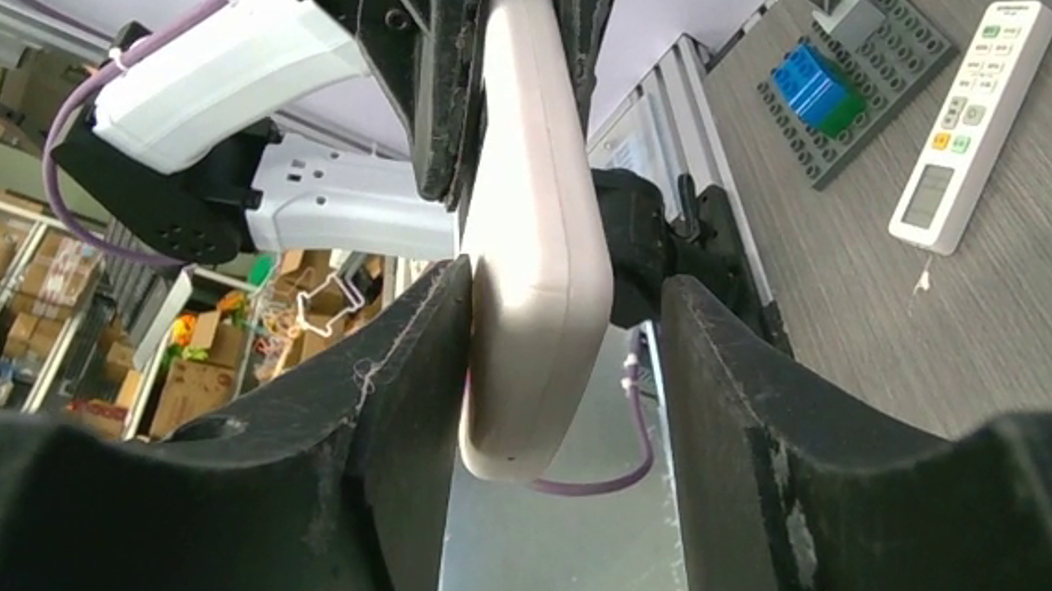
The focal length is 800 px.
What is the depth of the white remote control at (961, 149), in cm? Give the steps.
Real size ≈ 15.0 cm
Edge pixels: (918, 245), (1029, 0)
Size in pixels = √((1029 − 918)² + (245 − 0)²) = 269 px
Depth = focal length × real size / size in pixels = 800 × 15.0 / 269 = 44.6 cm
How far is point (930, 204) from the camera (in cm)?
44.6
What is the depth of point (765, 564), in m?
0.061
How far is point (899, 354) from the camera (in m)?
0.448
